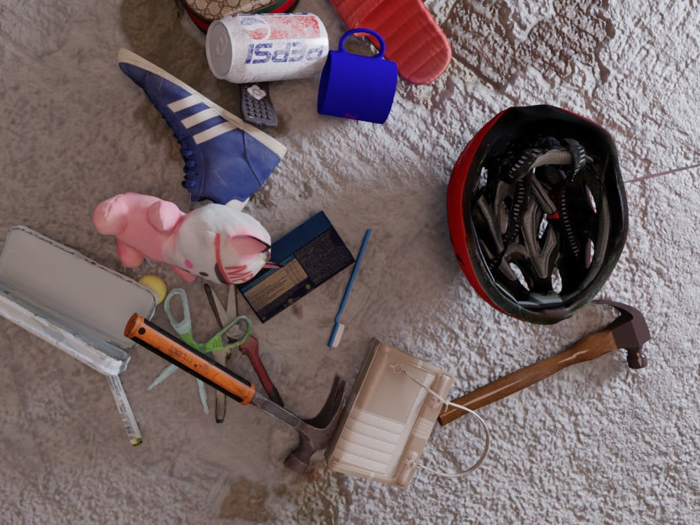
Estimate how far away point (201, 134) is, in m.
0.78
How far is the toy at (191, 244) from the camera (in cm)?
80.2
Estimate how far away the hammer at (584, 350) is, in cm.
93.3
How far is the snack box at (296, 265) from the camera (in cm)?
87.9
